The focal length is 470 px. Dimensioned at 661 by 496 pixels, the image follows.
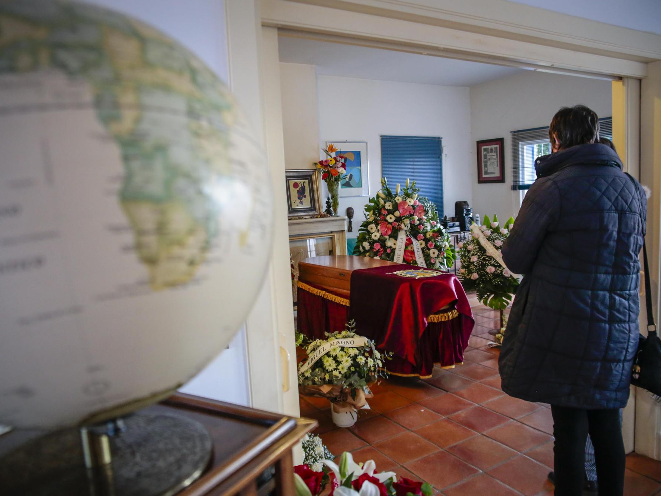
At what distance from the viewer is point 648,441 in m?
2.66

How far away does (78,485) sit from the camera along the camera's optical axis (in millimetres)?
470

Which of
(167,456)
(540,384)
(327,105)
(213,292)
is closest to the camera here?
(213,292)

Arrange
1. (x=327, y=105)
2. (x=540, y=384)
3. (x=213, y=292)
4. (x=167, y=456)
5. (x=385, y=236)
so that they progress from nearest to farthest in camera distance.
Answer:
(x=213, y=292)
(x=167, y=456)
(x=540, y=384)
(x=385, y=236)
(x=327, y=105)

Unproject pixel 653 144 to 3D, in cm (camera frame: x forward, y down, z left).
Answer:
(255, -56, -174)

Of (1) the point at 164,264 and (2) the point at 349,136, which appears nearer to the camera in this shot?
(1) the point at 164,264

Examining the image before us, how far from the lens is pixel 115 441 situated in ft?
1.74

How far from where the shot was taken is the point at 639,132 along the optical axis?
8.57ft

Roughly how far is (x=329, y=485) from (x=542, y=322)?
45.0 inches

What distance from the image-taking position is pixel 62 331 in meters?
0.35

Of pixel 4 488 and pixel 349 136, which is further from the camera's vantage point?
pixel 349 136

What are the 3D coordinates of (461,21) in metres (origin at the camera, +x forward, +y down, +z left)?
(1.76, -0.84, -0.49)

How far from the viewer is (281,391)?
1376mm

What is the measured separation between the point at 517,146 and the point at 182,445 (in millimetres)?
8118

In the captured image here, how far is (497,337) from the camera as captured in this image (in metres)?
4.59

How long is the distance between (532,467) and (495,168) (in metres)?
6.41

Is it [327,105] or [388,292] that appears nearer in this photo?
[388,292]

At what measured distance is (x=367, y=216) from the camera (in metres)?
4.85

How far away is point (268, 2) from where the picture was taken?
53.6 inches

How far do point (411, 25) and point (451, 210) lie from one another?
710 cm

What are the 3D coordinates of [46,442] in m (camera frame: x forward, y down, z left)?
(0.56, 0.23, 0.34)

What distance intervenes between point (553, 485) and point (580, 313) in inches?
46.3

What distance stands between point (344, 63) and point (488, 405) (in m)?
4.93
